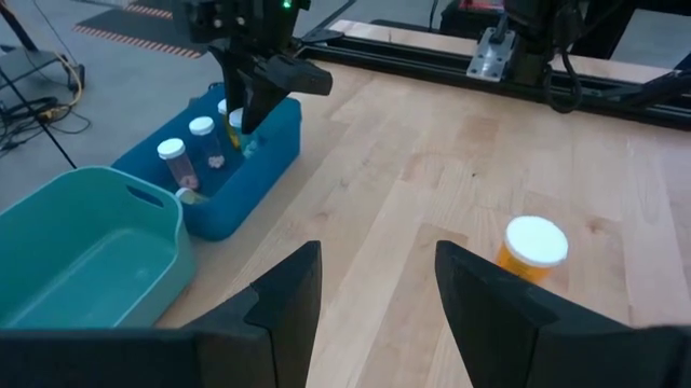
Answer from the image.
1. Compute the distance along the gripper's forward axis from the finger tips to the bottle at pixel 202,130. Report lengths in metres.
about 0.289 m
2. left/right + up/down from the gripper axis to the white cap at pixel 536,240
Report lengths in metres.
right: 0.133 m and down: 0.067 m
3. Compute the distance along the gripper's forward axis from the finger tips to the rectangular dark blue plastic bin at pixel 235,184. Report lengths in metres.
about 0.222 m
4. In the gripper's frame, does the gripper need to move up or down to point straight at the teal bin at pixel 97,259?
down
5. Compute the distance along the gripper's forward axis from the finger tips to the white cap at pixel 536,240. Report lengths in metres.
about 0.143 m
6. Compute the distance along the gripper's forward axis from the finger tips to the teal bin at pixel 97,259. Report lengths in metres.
about 0.202 m
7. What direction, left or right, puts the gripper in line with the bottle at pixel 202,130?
left
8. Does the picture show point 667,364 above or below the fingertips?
below
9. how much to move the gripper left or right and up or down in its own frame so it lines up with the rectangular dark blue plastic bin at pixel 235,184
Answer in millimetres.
left: 118 mm and down: 48 mm
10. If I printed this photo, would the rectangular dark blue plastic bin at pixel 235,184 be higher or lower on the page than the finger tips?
higher
